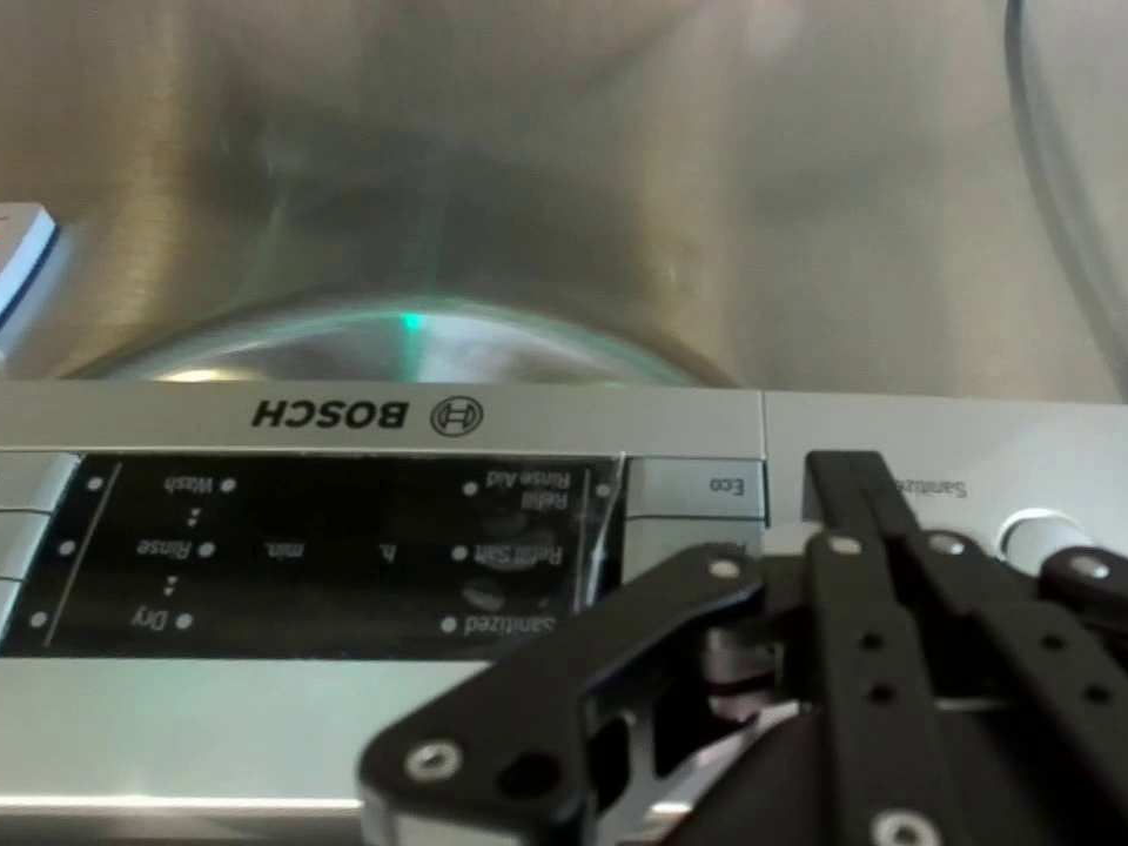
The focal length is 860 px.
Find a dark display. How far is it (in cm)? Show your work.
Location: (290, 556)
Edges: (38, 555), (600, 559)
Span in pixels = √((600 - 38)² + (559 - 555)²) = 562 px
Physical span ≈ 11.5 cm
Distance from the camera = focal length · physical span / span in pixels = 860 · 11.5 / 562 = 17.6 cm
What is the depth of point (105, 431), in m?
0.192
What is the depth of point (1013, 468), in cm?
19.4
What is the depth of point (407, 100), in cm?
32.1
